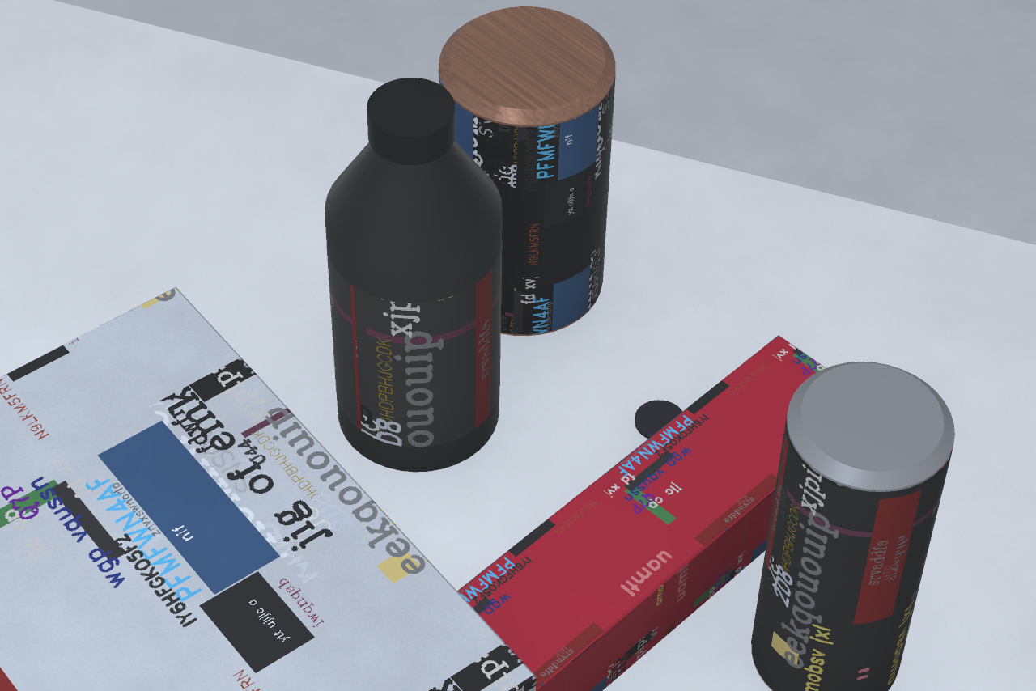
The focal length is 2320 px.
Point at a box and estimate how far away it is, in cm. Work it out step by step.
Position in the image: (647, 533)
Endpoints: (624, 458), (724, 584)
Size in pixels = √((724 − 624)² + (584 − 458)²) = 161 px
True size ≈ 5.9 cm
Distance from the camera = focal length × true size / size in pixels = 2320 × 5.9 / 161 = 85.0 cm
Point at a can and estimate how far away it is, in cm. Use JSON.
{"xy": [539, 153], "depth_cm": 85.4}
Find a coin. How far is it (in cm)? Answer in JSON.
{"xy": [655, 416], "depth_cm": 90.4}
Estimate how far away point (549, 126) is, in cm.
84.5
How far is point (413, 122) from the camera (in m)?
0.78
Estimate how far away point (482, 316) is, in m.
0.84
